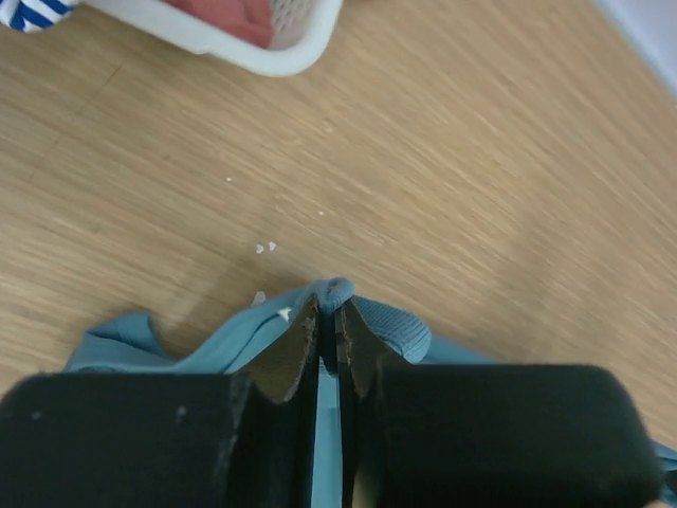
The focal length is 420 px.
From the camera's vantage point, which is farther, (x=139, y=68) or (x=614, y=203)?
(x=614, y=203)

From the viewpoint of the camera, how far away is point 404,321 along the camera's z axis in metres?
0.157

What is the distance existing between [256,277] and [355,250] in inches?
3.61

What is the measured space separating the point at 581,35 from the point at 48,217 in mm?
569

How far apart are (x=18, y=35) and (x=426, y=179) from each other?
0.326 m

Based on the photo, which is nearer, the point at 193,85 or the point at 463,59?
the point at 193,85

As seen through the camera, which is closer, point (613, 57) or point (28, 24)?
point (28, 24)

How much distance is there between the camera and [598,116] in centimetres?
49.8

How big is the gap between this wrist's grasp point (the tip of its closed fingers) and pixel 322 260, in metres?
0.209

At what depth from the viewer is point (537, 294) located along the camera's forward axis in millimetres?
467

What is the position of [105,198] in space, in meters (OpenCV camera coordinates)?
(-0.164, -0.040, 0.288)

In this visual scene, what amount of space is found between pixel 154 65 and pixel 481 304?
0.366 m

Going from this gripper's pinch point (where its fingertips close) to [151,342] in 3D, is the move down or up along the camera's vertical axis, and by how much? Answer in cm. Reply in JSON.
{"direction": "down", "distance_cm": 4.4}

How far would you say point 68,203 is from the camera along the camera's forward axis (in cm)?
27.9

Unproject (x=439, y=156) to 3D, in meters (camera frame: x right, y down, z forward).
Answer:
(0.097, -0.097, 0.403)

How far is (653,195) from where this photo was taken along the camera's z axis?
1.806 feet

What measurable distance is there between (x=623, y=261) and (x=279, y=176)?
46.2cm

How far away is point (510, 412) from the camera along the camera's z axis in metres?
0.033

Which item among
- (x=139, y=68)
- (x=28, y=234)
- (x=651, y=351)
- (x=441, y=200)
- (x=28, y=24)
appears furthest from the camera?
(x=651, y=351)

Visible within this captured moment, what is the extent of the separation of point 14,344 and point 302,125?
0.847ft

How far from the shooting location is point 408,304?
396 millimetres

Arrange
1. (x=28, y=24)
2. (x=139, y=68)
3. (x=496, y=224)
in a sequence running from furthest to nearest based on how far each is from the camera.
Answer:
(x=496, y=224)
(x=139, y=68)
(x=28, y=24)

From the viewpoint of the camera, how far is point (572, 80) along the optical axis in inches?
18.77

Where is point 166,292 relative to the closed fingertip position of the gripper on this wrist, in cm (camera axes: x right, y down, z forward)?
(-12.5, 0.9, 15.8)

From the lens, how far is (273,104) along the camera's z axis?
33.4cm

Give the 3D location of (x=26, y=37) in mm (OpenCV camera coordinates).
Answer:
(-202, -141, 265)

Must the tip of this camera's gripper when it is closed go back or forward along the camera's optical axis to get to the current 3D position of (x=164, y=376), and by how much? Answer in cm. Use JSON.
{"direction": "back", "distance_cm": 11.5}
